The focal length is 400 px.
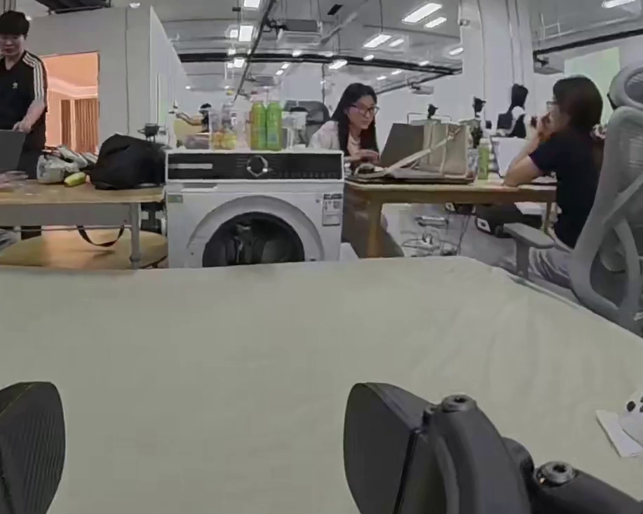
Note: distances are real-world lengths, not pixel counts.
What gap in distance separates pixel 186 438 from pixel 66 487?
133mm

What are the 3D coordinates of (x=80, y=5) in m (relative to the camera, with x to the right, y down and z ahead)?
(-3.399, -3.794, 4.342)

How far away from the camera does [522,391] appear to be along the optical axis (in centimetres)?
49.2

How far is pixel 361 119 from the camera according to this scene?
1.994 m

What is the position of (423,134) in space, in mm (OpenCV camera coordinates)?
(428, -470, 1545)

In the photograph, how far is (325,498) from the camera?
1.061 ft

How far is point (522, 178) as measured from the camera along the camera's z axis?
4.828 ft

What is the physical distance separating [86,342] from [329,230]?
3.056 ft

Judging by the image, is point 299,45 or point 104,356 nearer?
point 104,356

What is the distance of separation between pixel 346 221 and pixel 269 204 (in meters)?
0.315

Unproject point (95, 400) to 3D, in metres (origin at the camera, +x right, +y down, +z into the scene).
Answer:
(-0.252, 0.178, 0.398)

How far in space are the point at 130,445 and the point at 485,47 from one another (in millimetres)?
6906

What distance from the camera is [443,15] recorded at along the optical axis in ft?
21.456

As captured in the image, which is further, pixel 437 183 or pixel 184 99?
pixel 184 99

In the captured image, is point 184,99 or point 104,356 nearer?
point 104,356

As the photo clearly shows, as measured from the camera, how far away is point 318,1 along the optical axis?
734.4cm

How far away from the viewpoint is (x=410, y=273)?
99.4cm

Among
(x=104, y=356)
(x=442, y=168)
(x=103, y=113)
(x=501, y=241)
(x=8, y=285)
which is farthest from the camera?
(x=103, y=113)

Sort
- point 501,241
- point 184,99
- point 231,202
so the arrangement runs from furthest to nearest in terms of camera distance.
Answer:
point 184,99
point 501,241
point 231,202

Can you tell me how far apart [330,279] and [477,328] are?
0.359 m

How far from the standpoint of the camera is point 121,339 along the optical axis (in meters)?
0.552

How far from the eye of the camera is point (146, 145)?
1.095 m

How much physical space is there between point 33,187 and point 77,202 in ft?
0.965
